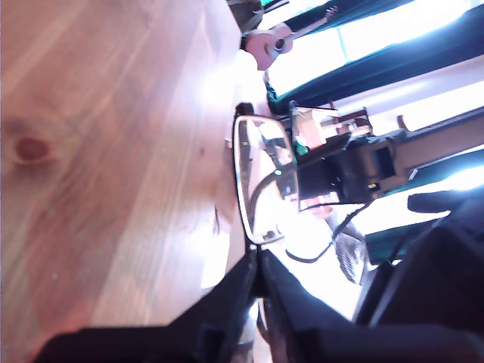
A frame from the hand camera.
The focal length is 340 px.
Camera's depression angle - 20°
